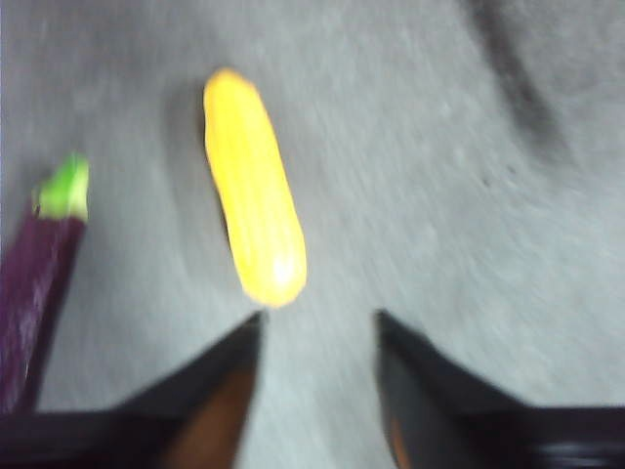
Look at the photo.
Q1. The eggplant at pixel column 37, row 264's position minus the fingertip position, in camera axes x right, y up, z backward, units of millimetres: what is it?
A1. -150, 11, -104

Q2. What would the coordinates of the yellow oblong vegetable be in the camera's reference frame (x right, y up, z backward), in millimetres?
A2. -31, 0, -258

